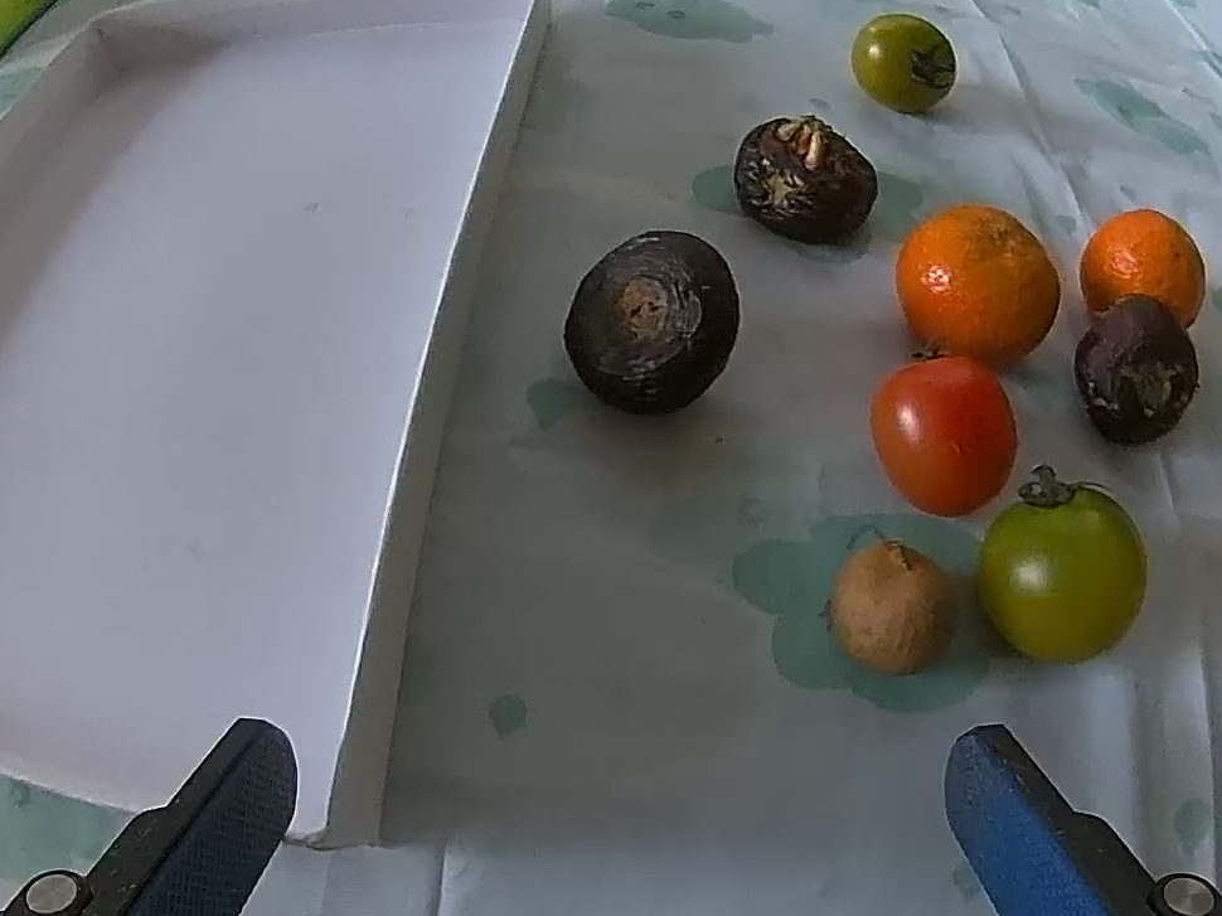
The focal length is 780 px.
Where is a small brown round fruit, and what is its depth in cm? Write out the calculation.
Position in the image: (891, 612)
Endpoints: (862, 664), (923, 555)
Size in the image = sqrt((923 - 862)**2 + (664 - 555)**2) = 125 px
Real size ~ 2.3 cm
Depth = focal length * real size / size in the image = 780 * 2.3 / 125 = 14.4 cm
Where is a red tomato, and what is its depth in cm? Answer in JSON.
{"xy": [946, 436], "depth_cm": 14.6}
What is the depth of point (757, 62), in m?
0.24
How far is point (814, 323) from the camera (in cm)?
18.9
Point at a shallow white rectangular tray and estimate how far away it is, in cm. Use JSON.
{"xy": [114, 481], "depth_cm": 16.3}
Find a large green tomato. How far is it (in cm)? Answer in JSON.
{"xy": [1066, 555], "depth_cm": 12.8}
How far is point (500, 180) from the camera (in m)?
0.21
